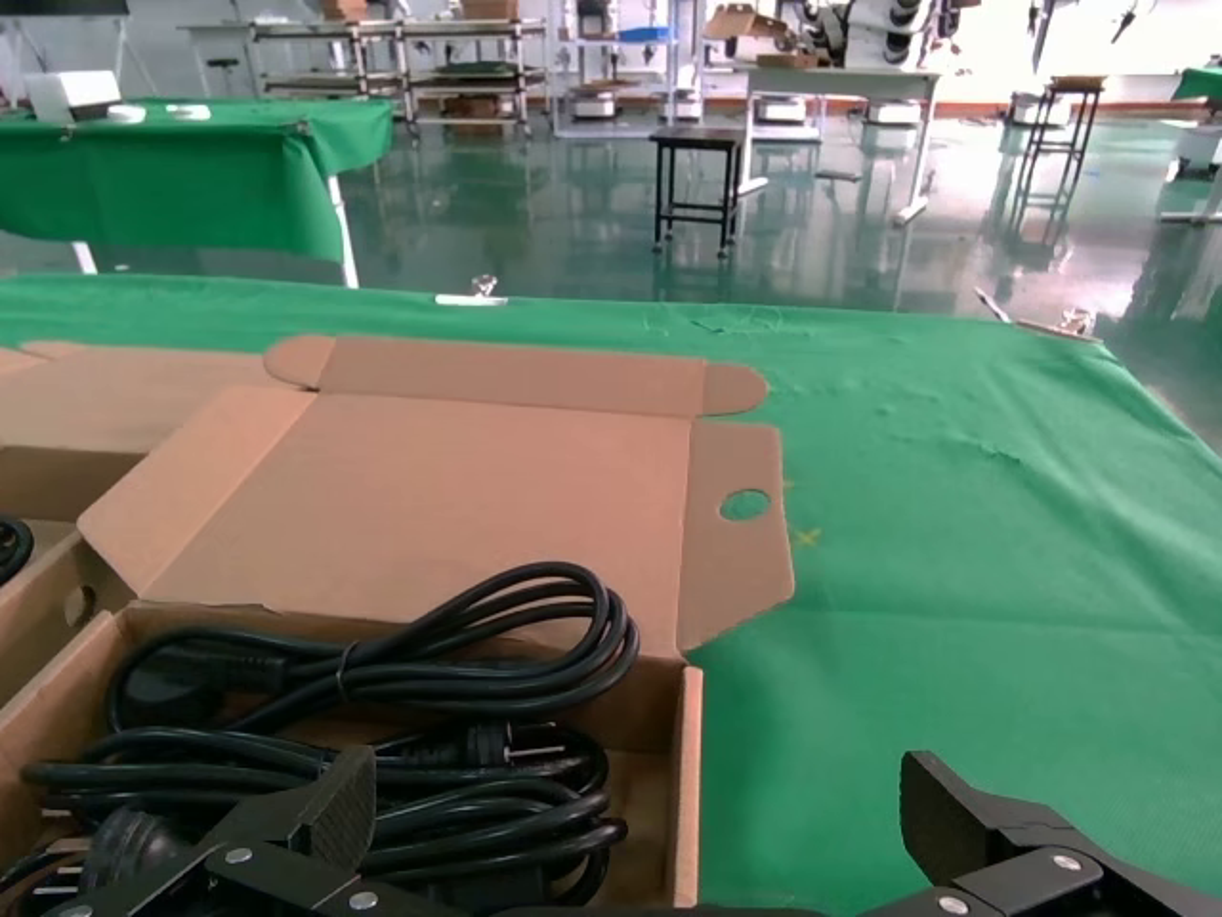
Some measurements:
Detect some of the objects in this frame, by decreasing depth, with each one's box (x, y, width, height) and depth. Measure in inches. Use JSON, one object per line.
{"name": "metal shelf rack", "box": [248, 19, 302, 117], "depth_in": 213.3}
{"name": "white table", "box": [178, 21, 84, 76], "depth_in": 207.7}
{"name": "metal shelf rack", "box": [548, 0, 134, 139], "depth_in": 201.0}
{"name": "white box", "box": [865, 99, 57, 29], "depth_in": 183.6}
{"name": "white box", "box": [756, 96, 52, 28], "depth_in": 178.4}
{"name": "white box", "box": [1010, 94, 63, 34], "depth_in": 170.2}
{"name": "black stool", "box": [1023, 76, 81, 105], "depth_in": 143.8}
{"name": "white table", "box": [739, 67, 202, 158], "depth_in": 129.8}
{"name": "black stool", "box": [651, 126, 94, 132], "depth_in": 117.7}
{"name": "white box", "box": [23, 71, 97, 53], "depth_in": 85.2}
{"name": "open cardboard box", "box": [0, 342, 279, 361], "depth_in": 18.6}
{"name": "black power cable", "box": [0, 516, 34, 70], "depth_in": 15.5}
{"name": "open cardboard box", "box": [0, 336, 792, 568], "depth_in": 15.3}
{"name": "black power cable", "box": [107, 562, 533, 172], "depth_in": 11.3}
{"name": "black power cable", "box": [23, 720, 603, 193], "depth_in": 9.2}

